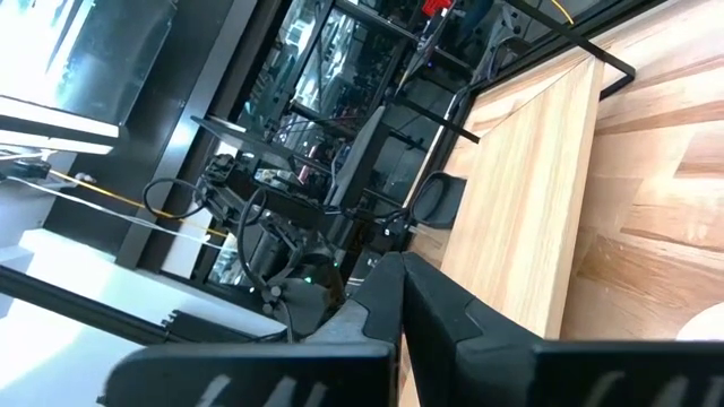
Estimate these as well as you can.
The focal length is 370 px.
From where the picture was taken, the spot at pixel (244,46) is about 3.59 meters away.
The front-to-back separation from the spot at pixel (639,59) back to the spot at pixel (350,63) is 3.51 meters.
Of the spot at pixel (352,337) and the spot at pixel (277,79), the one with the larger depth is the spot at pixel (277,79).
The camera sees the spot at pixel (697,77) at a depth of 0.28 meters.
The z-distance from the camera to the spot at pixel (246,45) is 3.59 meters.
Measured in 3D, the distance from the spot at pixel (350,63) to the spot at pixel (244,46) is 1.06 meters.
